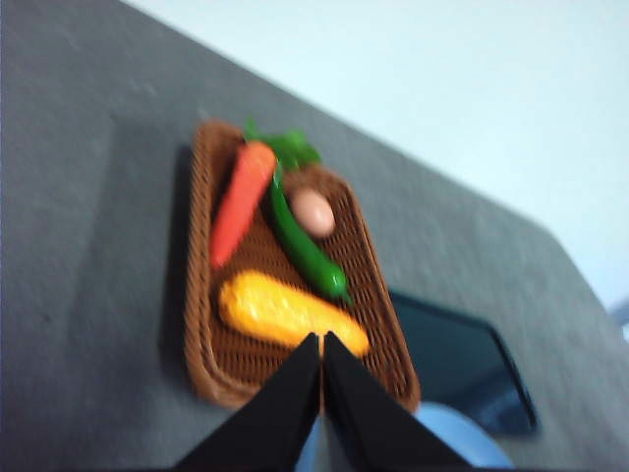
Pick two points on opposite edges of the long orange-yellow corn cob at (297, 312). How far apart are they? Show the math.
Real size: about 4.5 cm
Endpoints: (284, 346), (305, 293)
Size in the image = sqrt((305 - 284)^2 + (346 - 293)^2) = 57 px
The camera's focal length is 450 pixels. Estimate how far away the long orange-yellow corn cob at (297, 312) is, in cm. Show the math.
Distance from the camera = focal length * real size / size in the image = 450 * 4.5 / 57 = 35.5 cm
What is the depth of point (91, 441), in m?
0.264
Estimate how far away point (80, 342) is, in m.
0.296
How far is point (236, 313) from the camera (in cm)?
33.0
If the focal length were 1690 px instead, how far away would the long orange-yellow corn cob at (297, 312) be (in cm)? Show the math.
Distance from the camera = focal length * real size / size in the image = 1690 * 4.5 / 57 = 133.4 cm
